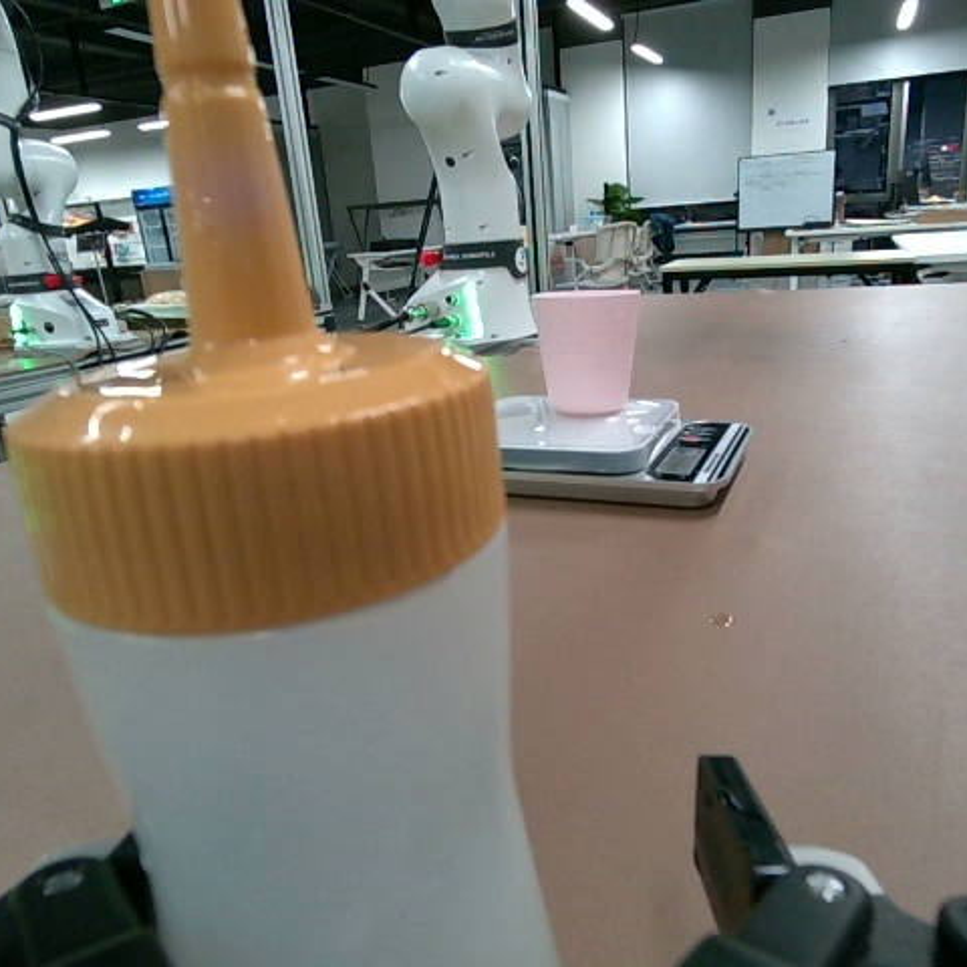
Operator: Sweeping the pink cup farther from the bottle seen at column 266, row 514: fingers go on which side of the pink cup, left or right, in the camera view?
Robot: left
Operator: Suppose the bottle seen at column 266, row 514 and the pink cup swapped spots. In the image, which side of the bottle seen at column 266, row 514 would the pink cup then be on: right or left?
Robot: left
Operator: Sorting by position in the frame with the highest in the image listed first, which of the pink cup or the bottle seen at column 266, row 514 comes first?
Robot: the pink cup
